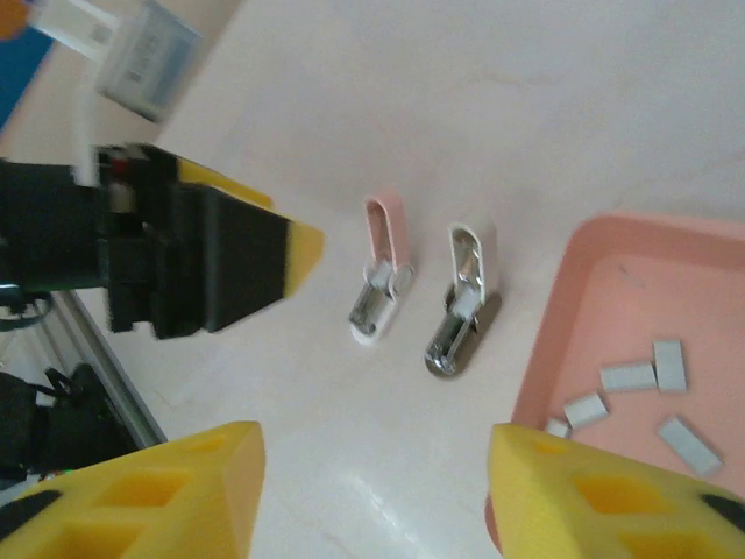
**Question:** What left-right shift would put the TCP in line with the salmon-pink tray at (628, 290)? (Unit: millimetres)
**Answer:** My estimate is 144 mm to the right.

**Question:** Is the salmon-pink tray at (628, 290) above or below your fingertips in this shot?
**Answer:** The salmon-pink tray at (628, 290) appears above the fingertips in the shot.

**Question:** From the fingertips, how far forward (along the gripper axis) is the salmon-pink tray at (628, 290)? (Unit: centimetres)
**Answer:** 16.1 cm ahead.

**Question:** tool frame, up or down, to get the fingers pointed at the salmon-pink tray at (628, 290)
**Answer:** It's down.

